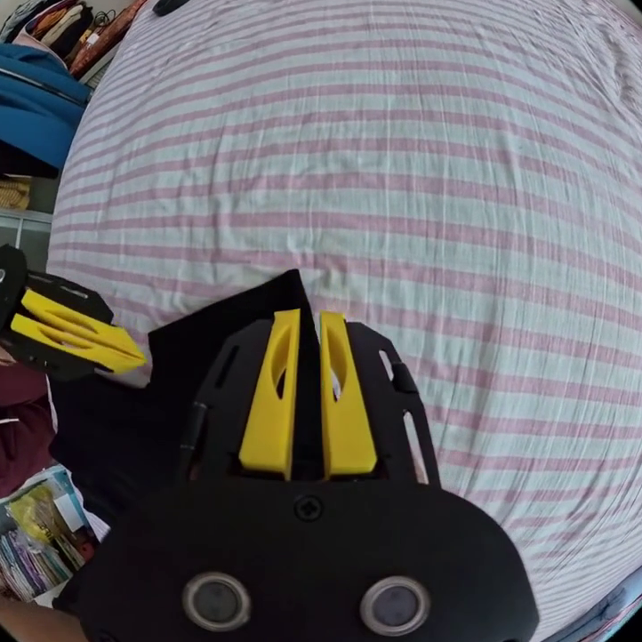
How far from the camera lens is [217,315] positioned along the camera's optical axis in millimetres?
299

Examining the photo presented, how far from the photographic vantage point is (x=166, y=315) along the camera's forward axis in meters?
0.328

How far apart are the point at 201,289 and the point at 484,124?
16.24 inches

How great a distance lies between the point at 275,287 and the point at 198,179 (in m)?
0.207

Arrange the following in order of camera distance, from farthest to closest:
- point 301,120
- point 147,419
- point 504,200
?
point 147,419 > point 301,120 > point 504,200

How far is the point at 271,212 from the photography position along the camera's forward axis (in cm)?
27.6

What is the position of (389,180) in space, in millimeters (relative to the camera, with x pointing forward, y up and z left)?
(239, 151, -76)

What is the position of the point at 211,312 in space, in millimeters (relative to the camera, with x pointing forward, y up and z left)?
(302, 11, 141)

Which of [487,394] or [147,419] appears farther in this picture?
[147,419]

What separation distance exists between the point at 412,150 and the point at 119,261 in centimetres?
48.8

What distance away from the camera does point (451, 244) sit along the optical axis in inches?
9.03

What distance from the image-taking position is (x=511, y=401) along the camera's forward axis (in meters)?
0.220

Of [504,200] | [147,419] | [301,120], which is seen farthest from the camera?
[147,419]

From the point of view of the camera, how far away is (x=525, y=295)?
0.210 meters

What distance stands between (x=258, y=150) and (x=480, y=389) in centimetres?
39.0

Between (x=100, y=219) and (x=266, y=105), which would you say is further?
(x=100, y=219)

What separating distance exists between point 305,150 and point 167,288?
271 millimetres

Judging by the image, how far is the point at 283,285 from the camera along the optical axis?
0.913ft

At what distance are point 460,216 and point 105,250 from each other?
583 mm

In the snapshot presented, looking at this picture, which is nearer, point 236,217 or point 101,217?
point 236,217

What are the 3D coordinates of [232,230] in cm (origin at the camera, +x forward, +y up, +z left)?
(29.1, 11.4, 11.1)

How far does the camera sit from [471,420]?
235 millimetres

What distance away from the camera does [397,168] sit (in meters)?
0.235
